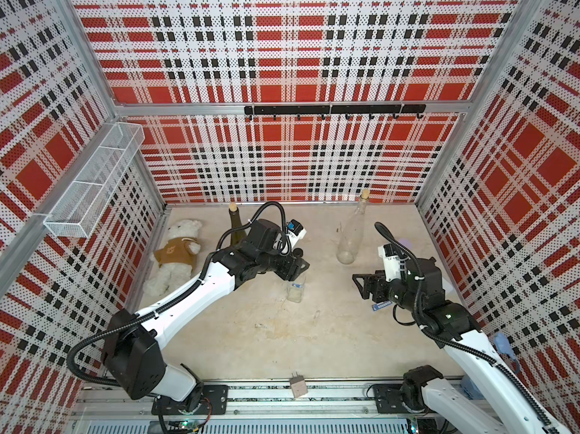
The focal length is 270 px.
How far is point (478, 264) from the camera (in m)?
0.916
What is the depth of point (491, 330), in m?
0.866
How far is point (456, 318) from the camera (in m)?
0.520
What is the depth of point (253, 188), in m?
1.244
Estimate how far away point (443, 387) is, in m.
0.615
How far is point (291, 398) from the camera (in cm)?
76.1
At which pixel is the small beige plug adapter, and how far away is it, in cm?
(299, 387), 75.3 cm
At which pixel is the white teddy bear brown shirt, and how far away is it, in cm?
(175, 260), 97.2 cm
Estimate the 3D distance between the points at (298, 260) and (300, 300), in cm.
28.9
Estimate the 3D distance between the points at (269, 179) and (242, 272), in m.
0.712
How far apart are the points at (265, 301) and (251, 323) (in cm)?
8.8
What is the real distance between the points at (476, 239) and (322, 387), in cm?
70.5
